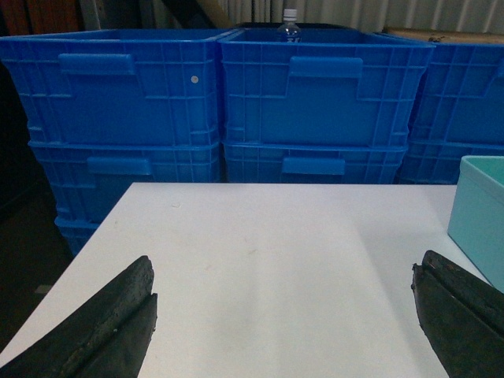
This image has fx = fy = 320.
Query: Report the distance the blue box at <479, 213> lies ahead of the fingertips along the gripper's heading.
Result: ~21.1 cm
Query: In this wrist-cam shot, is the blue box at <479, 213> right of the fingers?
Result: yes
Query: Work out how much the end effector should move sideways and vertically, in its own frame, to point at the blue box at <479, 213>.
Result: right 23.2 cm; down 12.1 cm
